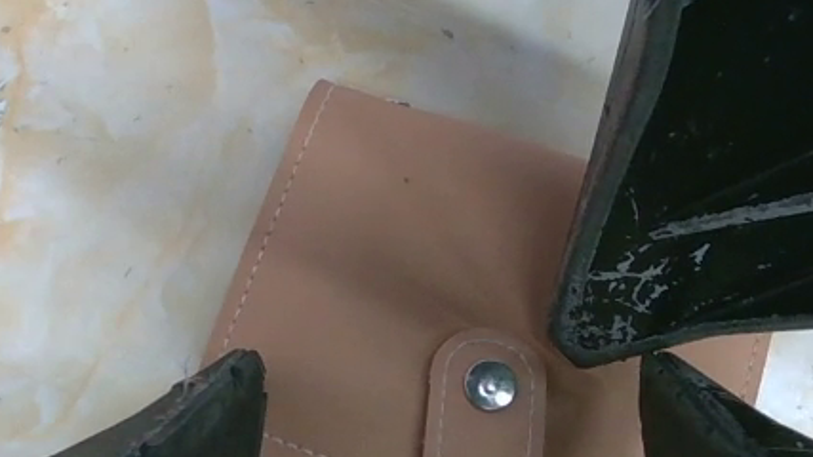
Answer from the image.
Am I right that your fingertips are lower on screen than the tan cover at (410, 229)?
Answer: Yes.
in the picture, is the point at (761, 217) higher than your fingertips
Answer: Yes.
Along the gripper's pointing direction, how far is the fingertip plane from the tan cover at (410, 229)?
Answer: 3.0 centimetres from the fingertips.
